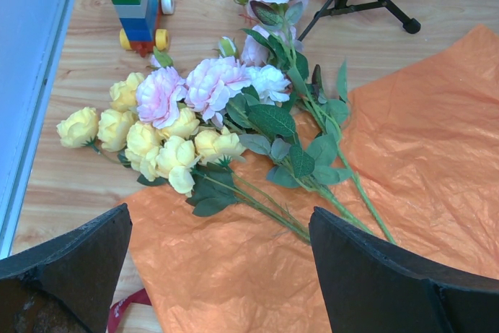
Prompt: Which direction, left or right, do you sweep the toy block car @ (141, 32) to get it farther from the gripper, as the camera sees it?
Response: Left.

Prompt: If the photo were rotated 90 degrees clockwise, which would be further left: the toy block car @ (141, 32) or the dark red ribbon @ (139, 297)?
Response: The dark red ribbon.

